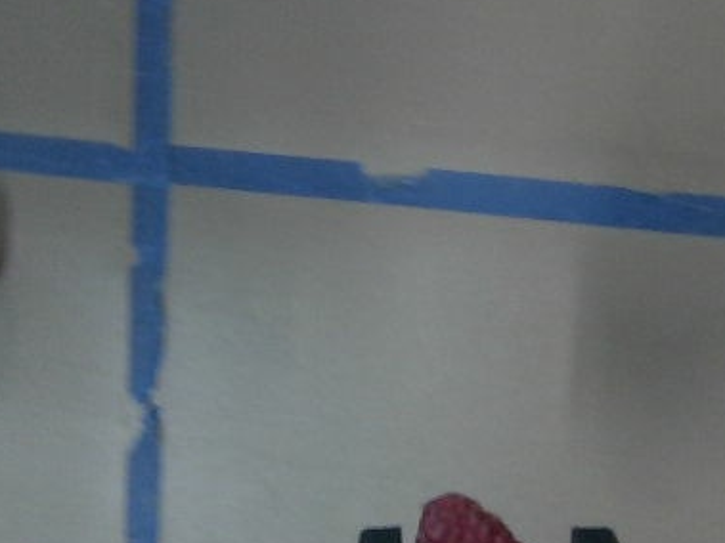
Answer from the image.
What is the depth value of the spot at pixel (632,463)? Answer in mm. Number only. 220
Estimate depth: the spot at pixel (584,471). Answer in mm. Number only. 223
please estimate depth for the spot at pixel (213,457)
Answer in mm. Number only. 240
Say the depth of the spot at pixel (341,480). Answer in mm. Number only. 235
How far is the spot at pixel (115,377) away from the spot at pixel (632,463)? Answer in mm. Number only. 136
